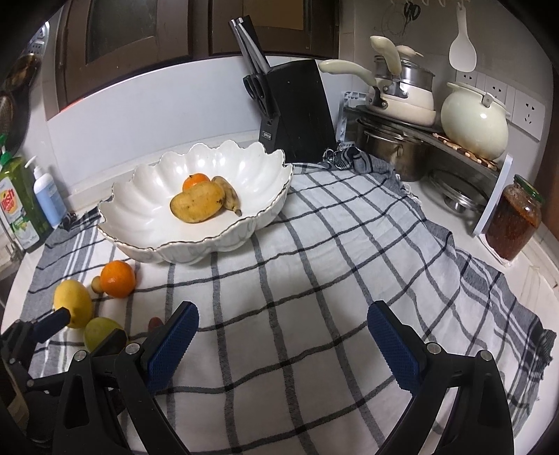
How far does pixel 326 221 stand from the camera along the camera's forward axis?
30.3 cm

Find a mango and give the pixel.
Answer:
(197, 202)

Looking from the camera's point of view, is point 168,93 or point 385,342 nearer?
point 385,342

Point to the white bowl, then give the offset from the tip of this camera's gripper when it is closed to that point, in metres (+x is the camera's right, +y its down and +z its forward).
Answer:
[147, 207], offset (-0.228, -0.093, 0.179)

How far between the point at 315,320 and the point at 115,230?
0.854 ft

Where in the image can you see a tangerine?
(195,180)

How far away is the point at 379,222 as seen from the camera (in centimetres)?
30.1

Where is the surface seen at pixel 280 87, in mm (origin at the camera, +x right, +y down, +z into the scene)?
(-3, -266, 307)

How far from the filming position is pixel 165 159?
0.34 m

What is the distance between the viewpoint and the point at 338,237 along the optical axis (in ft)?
0.91

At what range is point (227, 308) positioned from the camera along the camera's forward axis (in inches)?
7.87

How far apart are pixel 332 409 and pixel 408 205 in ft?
1.05

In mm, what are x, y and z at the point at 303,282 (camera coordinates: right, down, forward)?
(22, 44, 225)

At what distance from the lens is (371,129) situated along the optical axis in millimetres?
388

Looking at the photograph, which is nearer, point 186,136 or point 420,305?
point 420,305

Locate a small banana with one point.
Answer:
[229,196]

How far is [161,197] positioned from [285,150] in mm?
248

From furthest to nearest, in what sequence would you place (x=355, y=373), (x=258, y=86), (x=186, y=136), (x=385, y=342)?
1. (x=186, y=136)
2. (x=258, y=86)
3. (x=355, y=373)
4. (x=385, y=342)

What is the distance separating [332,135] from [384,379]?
44.3 centimetres

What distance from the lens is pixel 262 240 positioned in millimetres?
272

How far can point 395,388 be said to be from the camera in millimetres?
135
